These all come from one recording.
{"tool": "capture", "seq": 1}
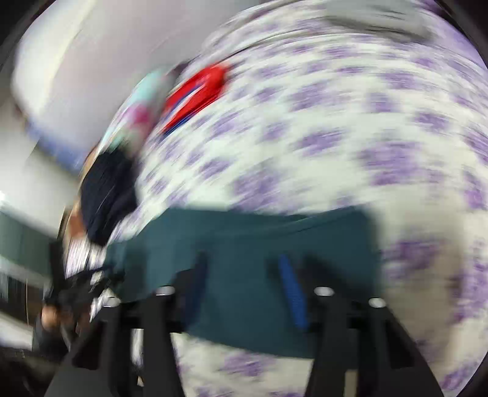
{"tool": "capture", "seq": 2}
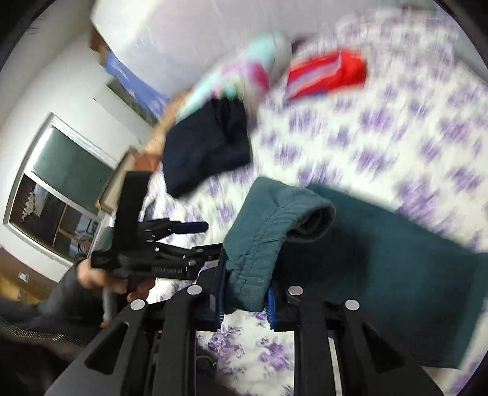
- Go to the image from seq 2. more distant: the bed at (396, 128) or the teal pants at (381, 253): The bed
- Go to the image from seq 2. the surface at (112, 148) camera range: 141 cm
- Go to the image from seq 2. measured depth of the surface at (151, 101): 123 cm
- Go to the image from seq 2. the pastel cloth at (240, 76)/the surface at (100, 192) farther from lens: The surface at (100, 192)
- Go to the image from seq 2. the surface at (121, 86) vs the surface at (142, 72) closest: The surface at (142, 72)
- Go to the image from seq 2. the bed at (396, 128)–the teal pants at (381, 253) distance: 20 cm
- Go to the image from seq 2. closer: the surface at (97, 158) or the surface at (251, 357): The surface at (251, 357)
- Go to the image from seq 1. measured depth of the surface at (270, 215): 20 cm
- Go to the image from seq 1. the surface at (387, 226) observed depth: 13 cm
